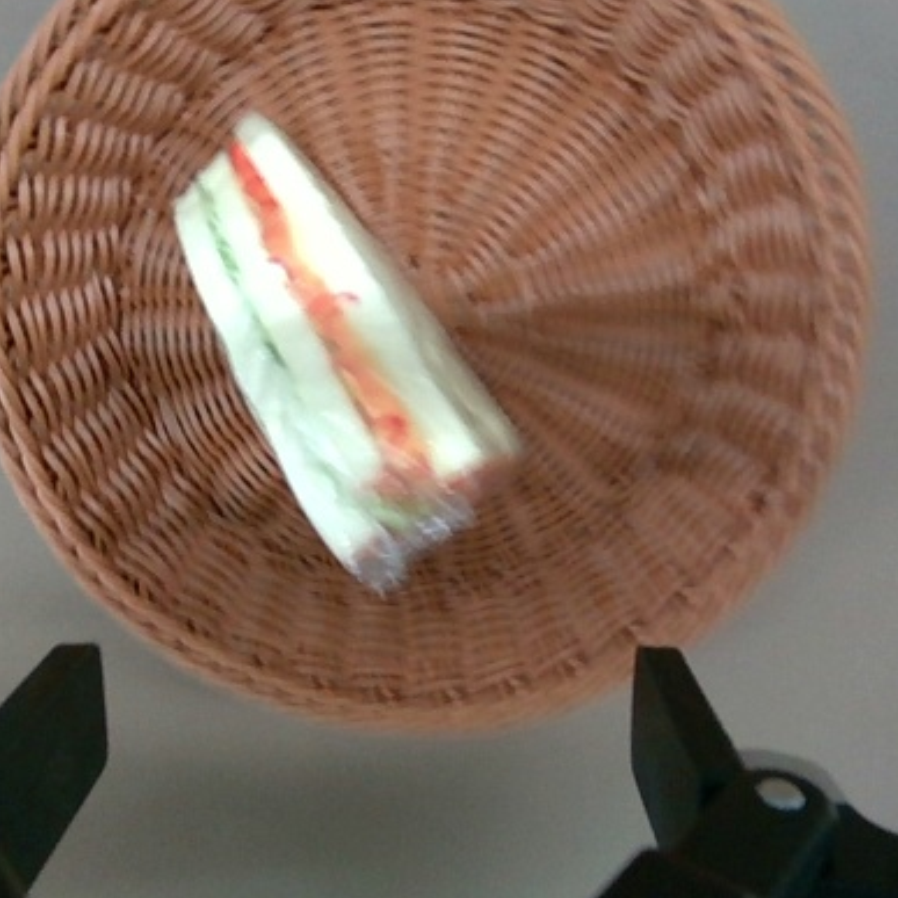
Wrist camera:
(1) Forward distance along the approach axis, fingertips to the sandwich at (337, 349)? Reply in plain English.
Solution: Measured along the approach axis, the fingertips are short of the sandwich at (337, 349) by 3.6 in.
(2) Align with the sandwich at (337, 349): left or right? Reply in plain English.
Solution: Horizontally, the sandwich at (337, 349) is offset from the gripper to the left.
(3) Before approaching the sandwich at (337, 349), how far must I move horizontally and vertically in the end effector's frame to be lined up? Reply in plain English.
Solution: To center the sandwich at (337, 349) on the tool axis, the gripper moves 0.6 in left and 1.7 in up.
